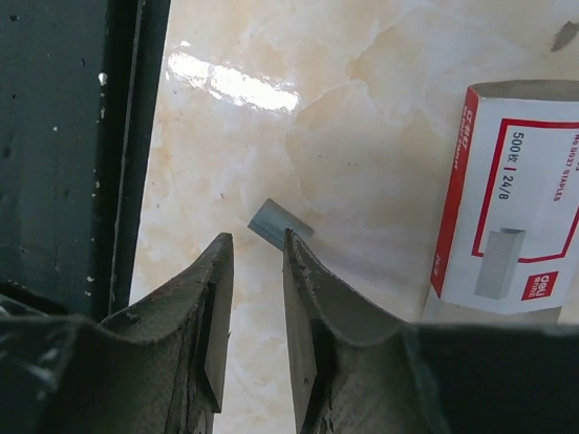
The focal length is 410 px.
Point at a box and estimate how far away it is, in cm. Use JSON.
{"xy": [526, 188], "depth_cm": 10.7}
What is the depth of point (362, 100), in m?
0.129
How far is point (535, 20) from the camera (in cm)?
10.8
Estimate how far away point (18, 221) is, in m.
0.192
